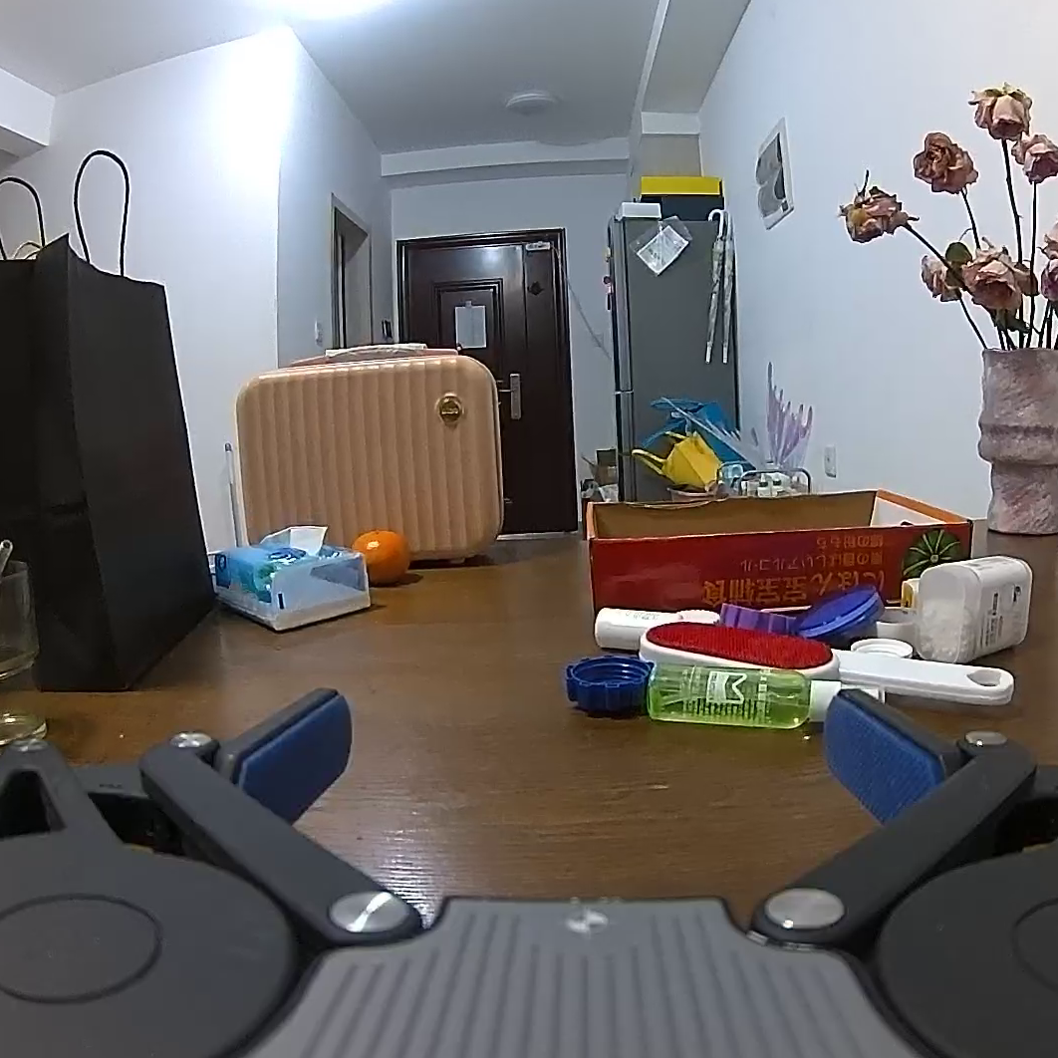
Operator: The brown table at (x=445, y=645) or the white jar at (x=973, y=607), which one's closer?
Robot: It's the white jar.
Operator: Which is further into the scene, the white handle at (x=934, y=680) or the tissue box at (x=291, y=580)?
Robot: The tissue box is more distant.
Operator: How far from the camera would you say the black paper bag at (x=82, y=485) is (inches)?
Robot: Maybe 16.7 in.
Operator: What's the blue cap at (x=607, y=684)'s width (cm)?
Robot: 4.8 cm, roughly.
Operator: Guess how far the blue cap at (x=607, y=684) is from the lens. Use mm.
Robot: Somewhere near 413 mm.
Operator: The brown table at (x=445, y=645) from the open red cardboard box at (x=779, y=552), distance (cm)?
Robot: Approximately 27.0 cm.
